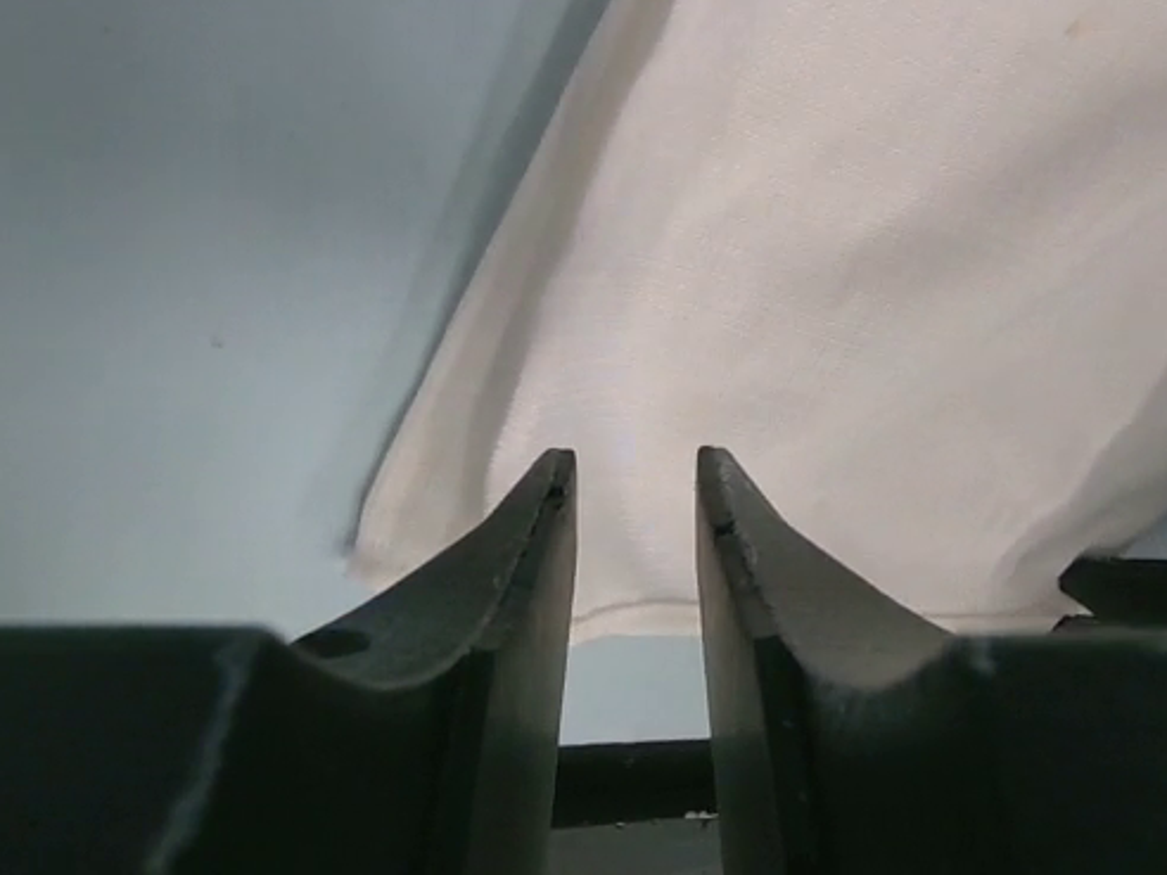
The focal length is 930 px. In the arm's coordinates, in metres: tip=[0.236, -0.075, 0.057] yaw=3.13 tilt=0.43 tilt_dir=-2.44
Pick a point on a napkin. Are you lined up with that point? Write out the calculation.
Napkin: at (945, 207)
Spot straight below the gripper: (558, 319)
Error right in the image ≈ 0.088 m
Error up in the image ≈ 0.010 m
Image right, in the arm's axes = (cos(yaw), sin(yaw)) = (cos(3.13), sin(3.13)) = (-1.000, 0.012)
Image up, in the arm's axes = (-sin(yaw), cos(yaw)) = (-0.012, -1.000)
Move = error right · image right + error up · image up = 0.088 · (-1.000, 0.012) + 0.010 · (-0.012, -1.000) = (-0.088, -0.009) m
Target = tip + move = (0.236, -0.075) + (-0.088, -0.009) = (0.148, -0.084) m
Length of the move = √((-0.088)² + (-0.009)²) = 0.088 m
Lined up (within 0.02 m)? 0.088 ≥ 0.02, so no
